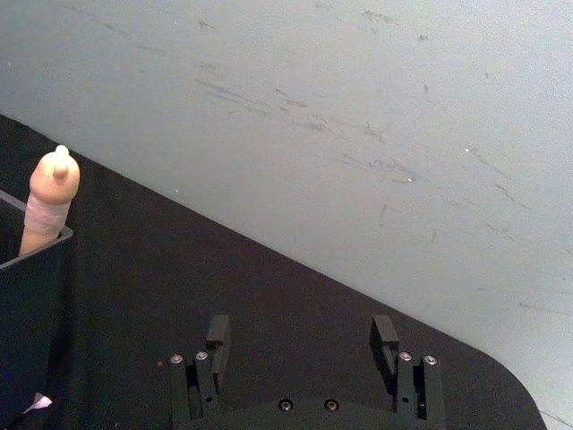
**what is distance of the spoon handle to the camera
I need it in centimetres. Digits only.**
14.6

**how long the spoon handle in real life
I need it in centimetres. Digits only.**
4.6

